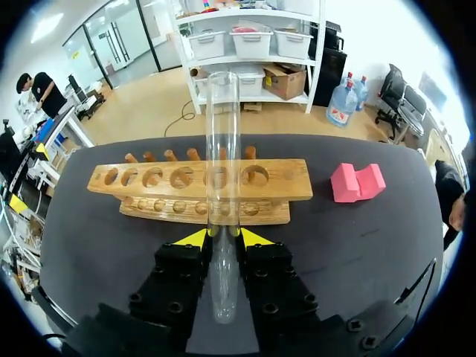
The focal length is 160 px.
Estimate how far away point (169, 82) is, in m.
2.199
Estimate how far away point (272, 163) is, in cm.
12.5
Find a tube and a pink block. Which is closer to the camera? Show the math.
Tube: at (224, 145), depth ≈ 9.8 cm
Pink block: at (344, 182), depth ≈ 16.3 cm
Compare the depths: 9.8 < 16.3
Answer: tube
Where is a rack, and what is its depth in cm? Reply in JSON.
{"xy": [230, 57], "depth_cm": 99.5}
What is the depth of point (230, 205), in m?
0.098
